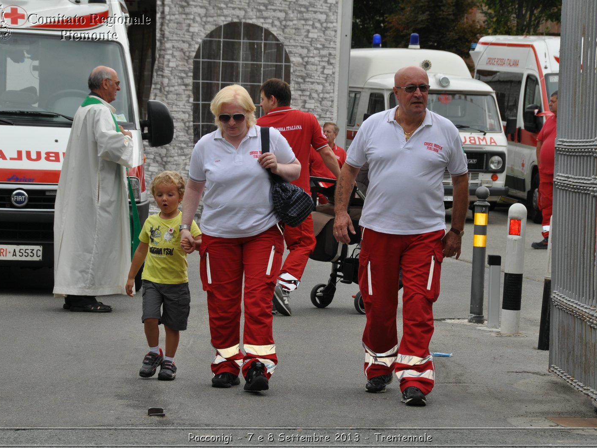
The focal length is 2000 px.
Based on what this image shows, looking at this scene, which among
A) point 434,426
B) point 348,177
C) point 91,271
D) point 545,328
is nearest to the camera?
point 434,426

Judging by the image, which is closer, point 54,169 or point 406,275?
point 406,275

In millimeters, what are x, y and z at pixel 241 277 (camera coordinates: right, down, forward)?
(-347, 327, 12143)

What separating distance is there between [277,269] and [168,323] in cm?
79

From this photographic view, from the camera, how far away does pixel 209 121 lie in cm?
3342

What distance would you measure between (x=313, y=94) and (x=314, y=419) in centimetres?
2299

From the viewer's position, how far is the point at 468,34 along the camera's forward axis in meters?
61.2

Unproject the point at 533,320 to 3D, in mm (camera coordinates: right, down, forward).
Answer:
(2161, 891, 18409)

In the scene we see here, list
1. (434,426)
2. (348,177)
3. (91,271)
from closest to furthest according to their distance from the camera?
(434,426)
(348,177)
(91,271)

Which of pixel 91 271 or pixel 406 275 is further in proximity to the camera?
pixel 91 271

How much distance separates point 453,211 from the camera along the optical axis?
1231 cm

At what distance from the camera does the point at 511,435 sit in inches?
400

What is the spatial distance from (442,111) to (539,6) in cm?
2367

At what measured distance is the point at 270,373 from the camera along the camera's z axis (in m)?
11.8

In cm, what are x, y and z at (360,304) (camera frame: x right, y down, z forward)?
(56, 73, 1807)

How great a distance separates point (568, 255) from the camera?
12.0m

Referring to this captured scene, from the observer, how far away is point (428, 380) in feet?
37.5

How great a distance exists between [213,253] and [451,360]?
9.24 ft

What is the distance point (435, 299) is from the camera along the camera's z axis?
1171 centimetres

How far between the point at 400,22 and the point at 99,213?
45030 mm

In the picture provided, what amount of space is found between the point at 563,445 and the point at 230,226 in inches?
116

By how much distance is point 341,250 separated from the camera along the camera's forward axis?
731 inches

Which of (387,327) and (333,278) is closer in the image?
(387,327)
